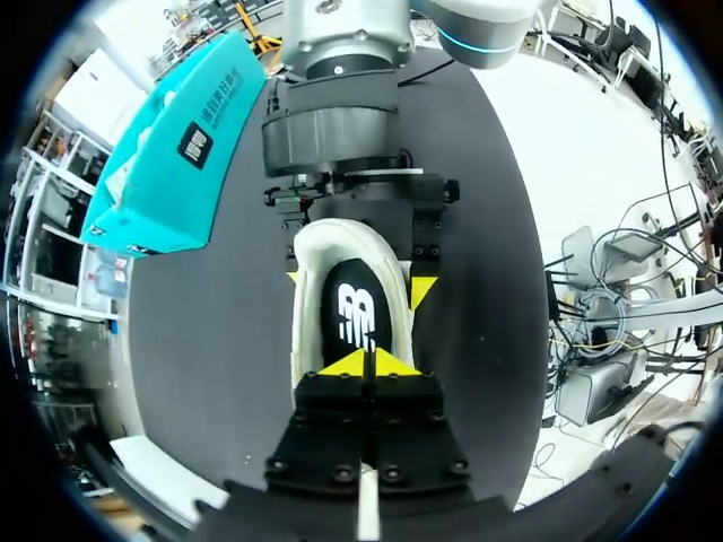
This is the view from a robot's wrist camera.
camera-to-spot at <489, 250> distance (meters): 0.21
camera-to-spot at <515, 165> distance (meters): 0.23
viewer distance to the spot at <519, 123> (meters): 1.06
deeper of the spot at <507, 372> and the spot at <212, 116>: spot at <212, 116>
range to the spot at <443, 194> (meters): 0.15
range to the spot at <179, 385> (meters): 0.24
